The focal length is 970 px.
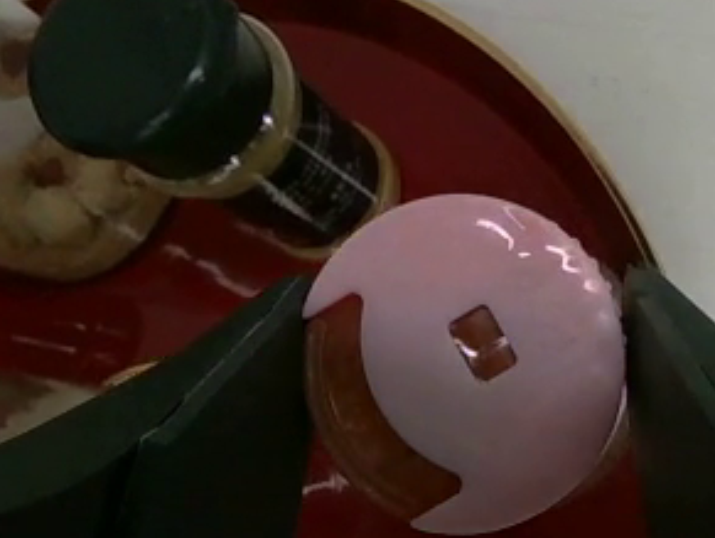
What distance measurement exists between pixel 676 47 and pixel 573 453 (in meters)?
0.159

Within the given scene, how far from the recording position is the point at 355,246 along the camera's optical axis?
139 mm

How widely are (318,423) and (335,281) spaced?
0.020 metres

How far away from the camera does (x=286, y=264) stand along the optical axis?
27.9 centimetres

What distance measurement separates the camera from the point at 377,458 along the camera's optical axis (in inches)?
5.33

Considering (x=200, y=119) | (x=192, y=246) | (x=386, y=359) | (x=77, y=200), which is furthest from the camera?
(x=192, y=246)

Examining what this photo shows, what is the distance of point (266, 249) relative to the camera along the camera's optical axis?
0.925 ft

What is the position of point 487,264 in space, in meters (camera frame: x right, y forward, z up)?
(0.018, 0.131, 0.001)

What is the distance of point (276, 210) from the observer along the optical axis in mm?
225

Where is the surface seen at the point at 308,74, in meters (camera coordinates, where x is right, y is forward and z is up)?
(-0.014, 0.288, 0.058)

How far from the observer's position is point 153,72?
17.7 centimetres

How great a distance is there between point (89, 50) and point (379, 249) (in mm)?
79

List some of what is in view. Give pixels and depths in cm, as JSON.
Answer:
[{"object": "round red tray", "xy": [522, 124], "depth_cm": 25.4}, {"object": "pink-capped jar", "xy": [470, 364], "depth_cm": 13.0}]

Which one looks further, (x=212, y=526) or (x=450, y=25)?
(x=450, y=25)

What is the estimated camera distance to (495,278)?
131mm

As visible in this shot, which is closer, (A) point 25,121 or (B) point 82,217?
(A) point 25,121

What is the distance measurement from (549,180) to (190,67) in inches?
4.43

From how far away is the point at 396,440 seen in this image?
5.28 inches
